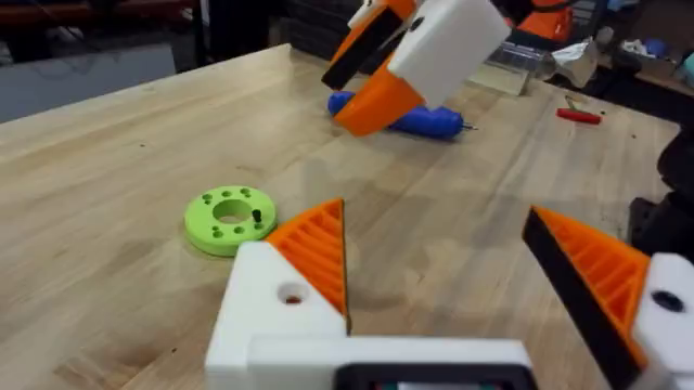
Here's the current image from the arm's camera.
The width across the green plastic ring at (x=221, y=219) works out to 3 in.
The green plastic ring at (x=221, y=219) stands 1 in high.
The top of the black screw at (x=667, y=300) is 9 in above the tabletop.
